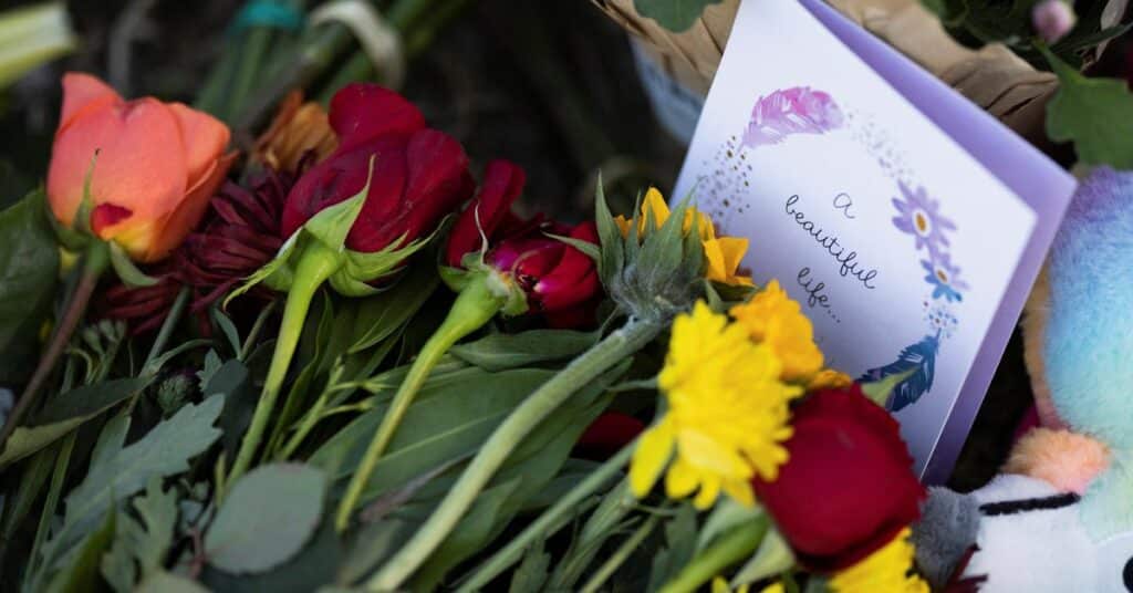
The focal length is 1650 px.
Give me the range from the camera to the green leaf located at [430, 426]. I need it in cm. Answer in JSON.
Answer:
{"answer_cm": 57.5}
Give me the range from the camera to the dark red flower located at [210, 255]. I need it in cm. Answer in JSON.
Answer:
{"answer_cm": 62.8}
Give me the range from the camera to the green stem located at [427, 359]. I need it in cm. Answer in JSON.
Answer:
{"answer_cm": 58.3}
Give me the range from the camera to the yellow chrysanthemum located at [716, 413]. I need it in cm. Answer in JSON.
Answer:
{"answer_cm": 50.3}
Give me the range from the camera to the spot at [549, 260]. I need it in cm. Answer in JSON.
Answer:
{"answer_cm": 60.5}
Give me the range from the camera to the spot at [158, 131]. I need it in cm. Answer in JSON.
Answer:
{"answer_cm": 65.9}
